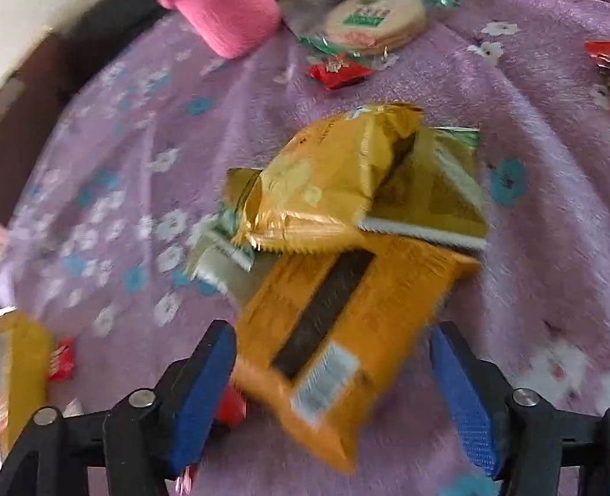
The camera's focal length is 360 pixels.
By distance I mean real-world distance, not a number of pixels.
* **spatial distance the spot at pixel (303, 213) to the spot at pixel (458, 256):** 6 cm
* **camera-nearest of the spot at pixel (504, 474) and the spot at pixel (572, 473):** the spot at pixel (504, 474)
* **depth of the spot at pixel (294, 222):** 12 cm
